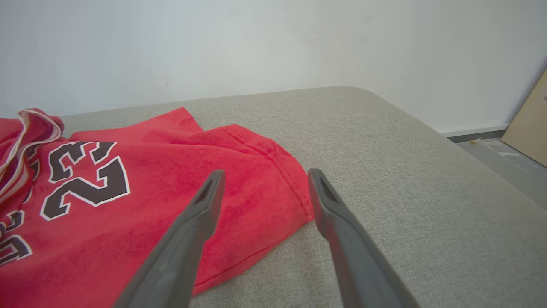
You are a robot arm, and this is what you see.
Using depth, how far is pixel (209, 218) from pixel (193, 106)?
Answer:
approx. 32.7 centimetres
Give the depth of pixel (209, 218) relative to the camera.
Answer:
approx. 8.5 centimetres
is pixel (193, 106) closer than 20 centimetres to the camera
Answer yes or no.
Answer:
no
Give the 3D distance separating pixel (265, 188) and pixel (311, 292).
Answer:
approx. 8.5 centimetres
